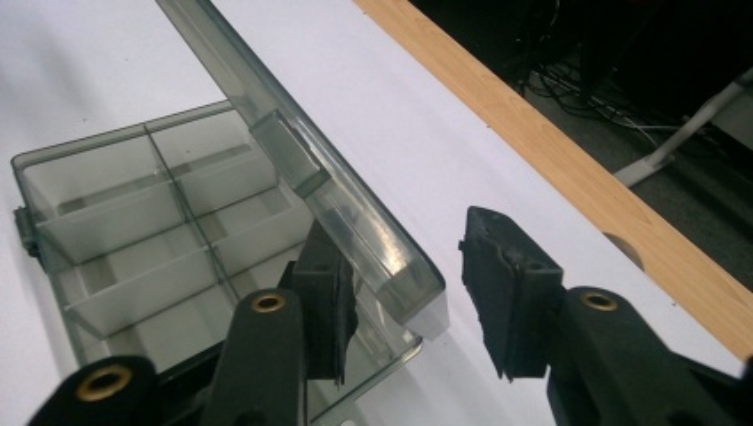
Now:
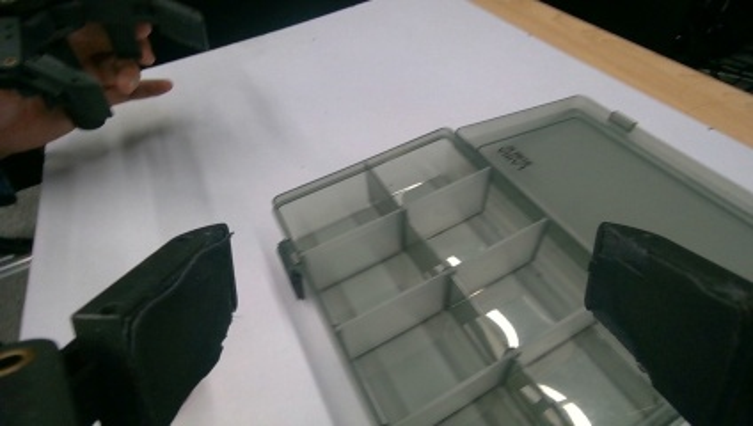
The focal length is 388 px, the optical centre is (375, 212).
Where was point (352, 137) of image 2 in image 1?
[153, 93]
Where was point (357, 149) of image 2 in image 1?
[157, 108]
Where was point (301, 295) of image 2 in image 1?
[44, 269]
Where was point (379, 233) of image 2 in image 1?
[148, 204]
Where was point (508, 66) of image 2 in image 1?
[337, 41]
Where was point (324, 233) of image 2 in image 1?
[97, 199]
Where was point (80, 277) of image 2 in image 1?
out of view
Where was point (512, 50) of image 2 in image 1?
[344, 25]
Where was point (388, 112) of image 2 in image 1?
[200, 71]
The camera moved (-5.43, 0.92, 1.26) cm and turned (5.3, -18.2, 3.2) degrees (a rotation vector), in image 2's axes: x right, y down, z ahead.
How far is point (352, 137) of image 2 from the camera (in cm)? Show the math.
Match in image 1: (153, 93)
Lens distortion: small
With the camera's turn undone = (153, 93) rotated by (-5.3, 18.2, -3.2) degrees = (294, 150)
Shift in x = 294 - 352 = -58 px
Pixels from centre = 294 - 375 = -81 px
Depth = (focal length × move right - pixels from centre × move ahead) / shift = (388 × (-5.43) - (-81) × 1.26) / (-58) = (-2106.84 - (-102.06)) / (-58) = -2004.78 / (-58) = 34.6 cm
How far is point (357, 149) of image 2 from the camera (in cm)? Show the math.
Match in image 1: (157, 108)
Lens distortion: small
With the camera's turn undone = (157, 108) rotated by (-5.3, 18.2, -3.2) degrees = (297, 163)
Shift in x = 297 - 357 = -60 px
Pixels from centre = 297 - 375 = -78 px
Depth = (focal length × move right - pixels from centre × move ahead) / shift = (388 × (-5.43) - (-78) × 1.26) / (-60) = (-2106.84 - (-98.28)) / (-60) = -2008.56 / (-60) = 33.5 cm
